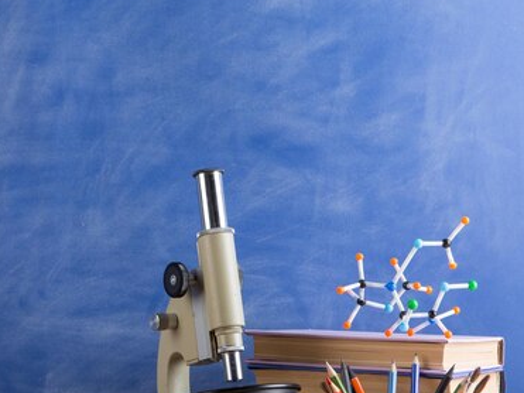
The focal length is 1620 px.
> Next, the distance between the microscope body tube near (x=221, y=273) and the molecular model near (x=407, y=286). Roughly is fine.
0.2 meters.
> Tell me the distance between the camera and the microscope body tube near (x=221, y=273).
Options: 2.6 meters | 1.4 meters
1.4 meters
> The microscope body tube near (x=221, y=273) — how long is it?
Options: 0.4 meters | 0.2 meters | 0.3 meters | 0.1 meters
0.2 meters
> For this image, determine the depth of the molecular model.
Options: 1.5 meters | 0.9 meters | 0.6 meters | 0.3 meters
1.5 meters
